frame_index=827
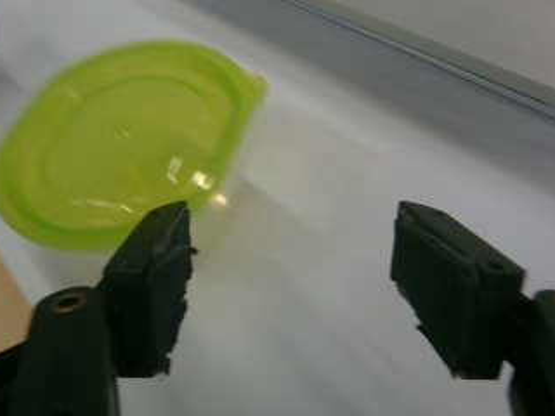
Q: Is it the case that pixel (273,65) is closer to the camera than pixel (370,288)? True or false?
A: false
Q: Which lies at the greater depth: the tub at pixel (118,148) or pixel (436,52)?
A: pixel (436,52)
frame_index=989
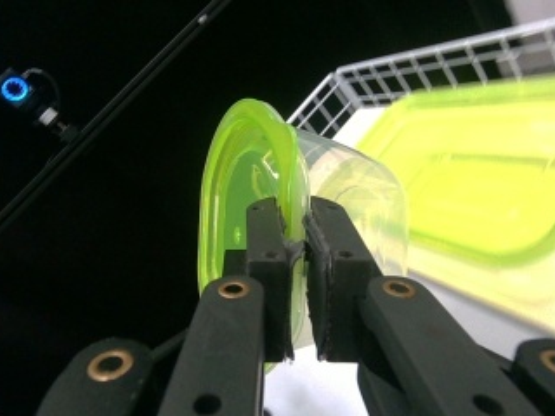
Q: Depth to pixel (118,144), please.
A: roughly 111.4 centimeters
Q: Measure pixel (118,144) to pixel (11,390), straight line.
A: roughly 84.5 centimeters
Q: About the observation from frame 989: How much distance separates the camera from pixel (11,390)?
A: roughly 112.9 centimeters
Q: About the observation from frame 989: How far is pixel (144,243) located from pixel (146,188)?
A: roughly 18.7 centimeters
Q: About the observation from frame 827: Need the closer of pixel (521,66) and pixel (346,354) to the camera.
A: pixel (346,354)
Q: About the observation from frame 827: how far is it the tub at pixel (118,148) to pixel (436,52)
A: roughly 17.9 centimeters
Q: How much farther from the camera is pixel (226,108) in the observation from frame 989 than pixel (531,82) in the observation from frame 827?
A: 105.4 centimeters
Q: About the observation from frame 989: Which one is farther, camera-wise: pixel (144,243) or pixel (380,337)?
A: pixel (144,243)
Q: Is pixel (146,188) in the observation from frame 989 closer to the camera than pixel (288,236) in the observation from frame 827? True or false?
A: false
